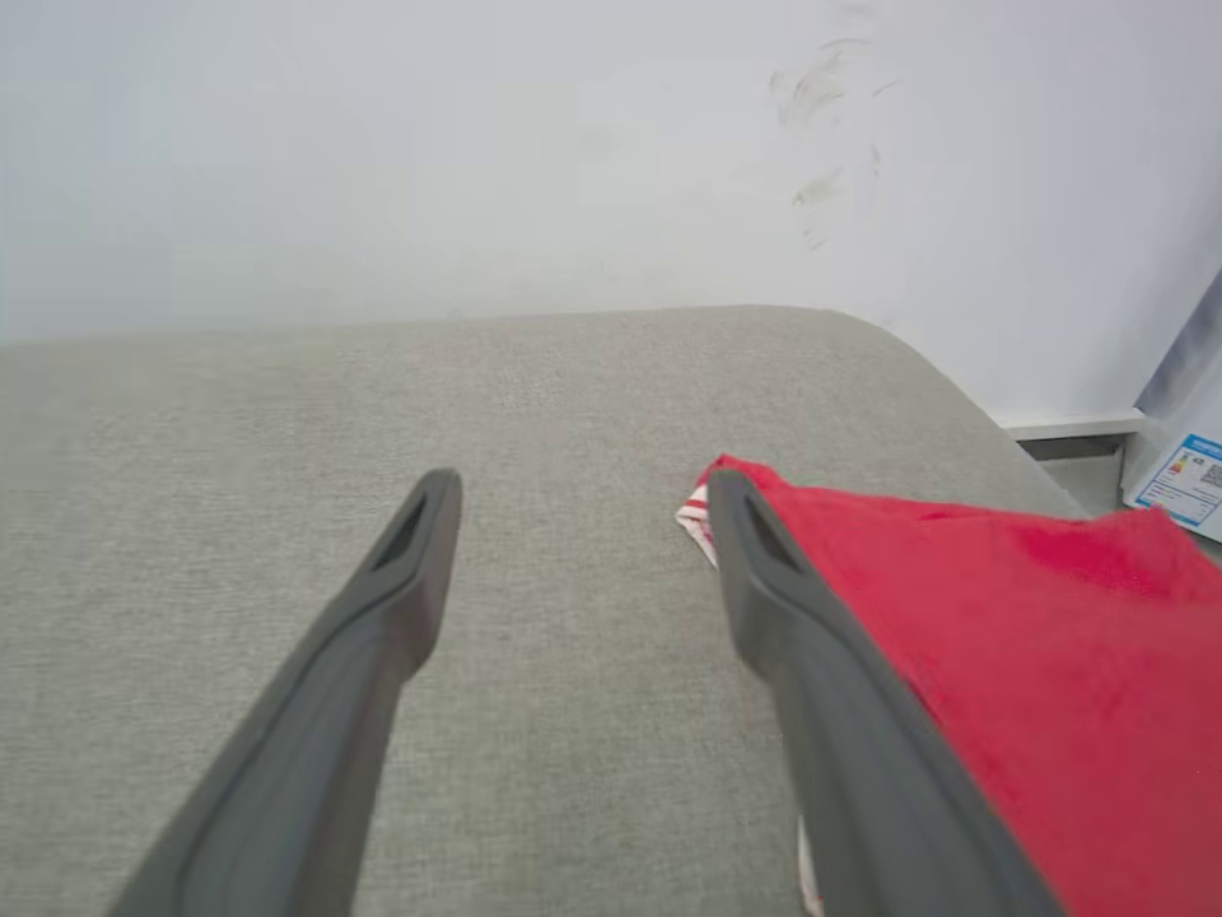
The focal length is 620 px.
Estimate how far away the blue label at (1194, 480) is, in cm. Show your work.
Actual span: about 7.9 cm
Edge pixels: (1169, 458), (1221, 503)
Apparent span = sqrt((1221 - 1169)^2 + (503 - 458)^2) = 69 px
Depth = focal length * actual span / apparent span = 620 * 7.9 / 69 = 71.0 cm
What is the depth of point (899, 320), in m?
0.672
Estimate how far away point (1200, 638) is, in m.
0.200
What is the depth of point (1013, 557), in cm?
23.5
